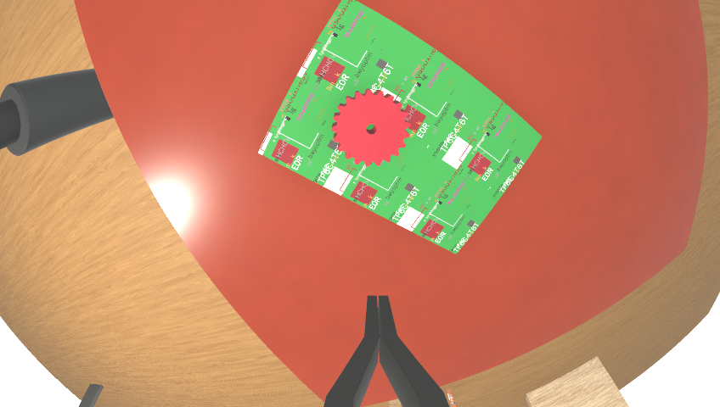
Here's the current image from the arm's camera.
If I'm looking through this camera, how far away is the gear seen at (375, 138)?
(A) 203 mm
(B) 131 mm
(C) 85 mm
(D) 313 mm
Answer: (A)
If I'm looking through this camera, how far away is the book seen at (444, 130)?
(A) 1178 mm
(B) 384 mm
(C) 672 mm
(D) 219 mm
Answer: (D)
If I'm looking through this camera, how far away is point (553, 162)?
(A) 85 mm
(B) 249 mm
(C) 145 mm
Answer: (B)
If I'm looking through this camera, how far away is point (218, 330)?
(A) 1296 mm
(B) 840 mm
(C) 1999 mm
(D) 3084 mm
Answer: (A)
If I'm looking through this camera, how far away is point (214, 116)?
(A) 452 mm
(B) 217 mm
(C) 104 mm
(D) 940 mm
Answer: (B)
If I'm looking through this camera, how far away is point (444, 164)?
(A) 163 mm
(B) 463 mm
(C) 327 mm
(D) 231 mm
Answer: (D)
